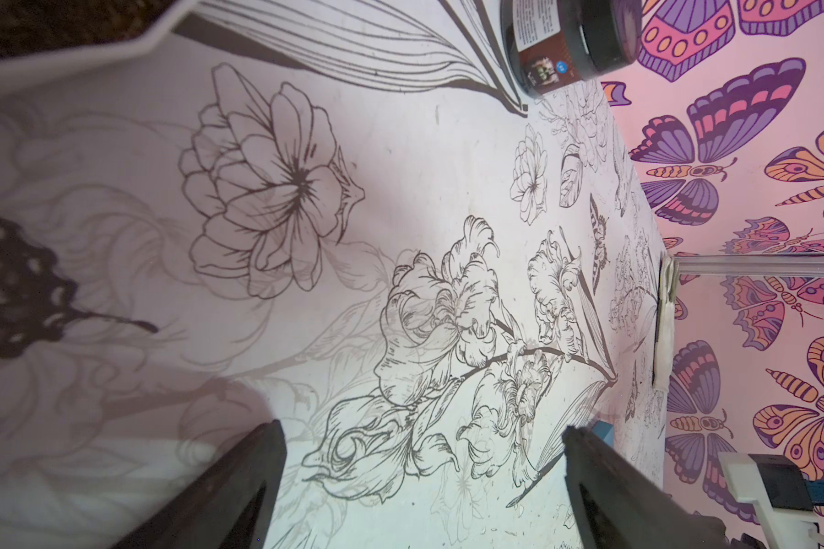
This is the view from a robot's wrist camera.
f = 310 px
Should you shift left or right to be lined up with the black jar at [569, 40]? Right
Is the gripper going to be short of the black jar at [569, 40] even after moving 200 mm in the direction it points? No
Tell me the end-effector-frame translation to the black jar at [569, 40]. Right 76 mm, up 117 mm, forward 140 mm
